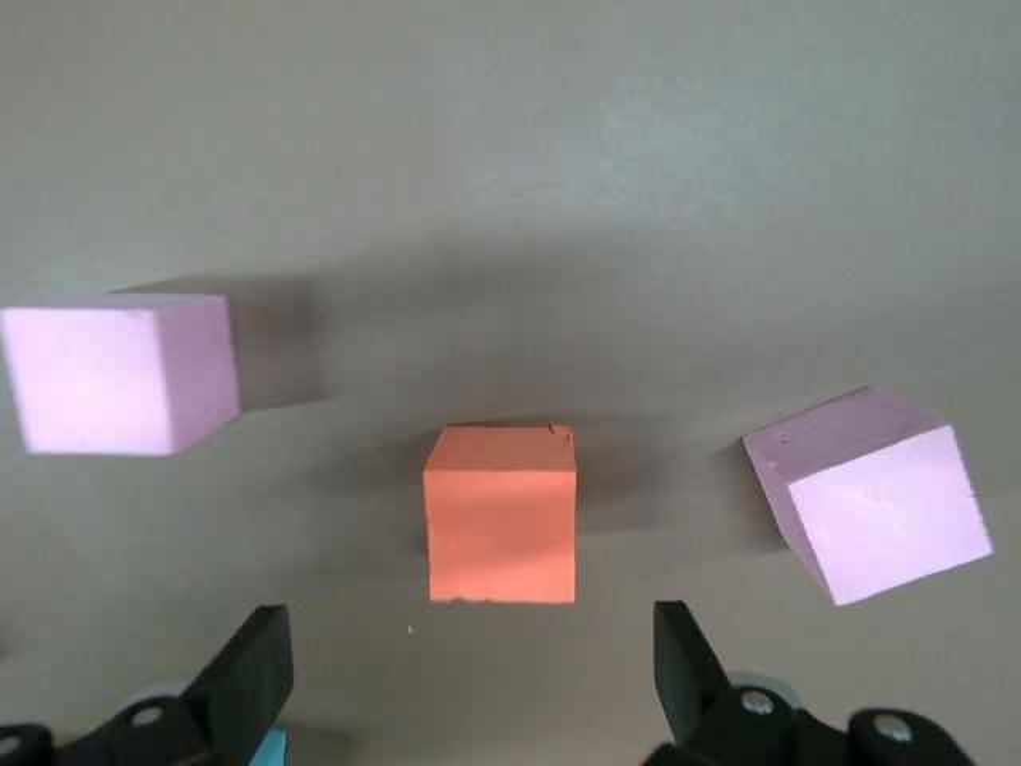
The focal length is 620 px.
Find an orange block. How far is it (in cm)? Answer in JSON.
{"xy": [498, 482], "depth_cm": 24.7}
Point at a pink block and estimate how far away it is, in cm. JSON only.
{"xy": [118, 374], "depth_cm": 24.3}
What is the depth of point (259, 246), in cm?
28.5
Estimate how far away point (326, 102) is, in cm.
26.7
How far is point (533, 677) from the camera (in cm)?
33.3
